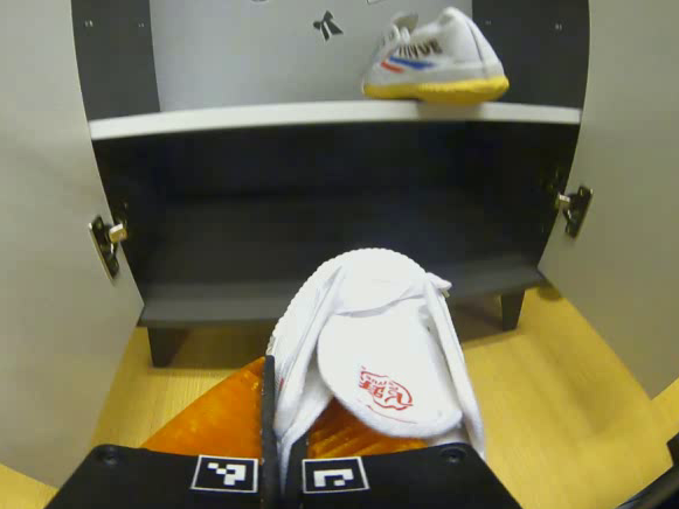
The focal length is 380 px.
* **depth reading for the spot at column 268, row 252:** 43 centimetres
* **measured distance the spot at column 533, row 392 to the spot at column 43, row 438:** 48 centimetres
* **the spot at column 533, row 392 distance from lens:** 39 centimetres
* **the spot at column 141, row 90 distance from lens:** 34 centimetres
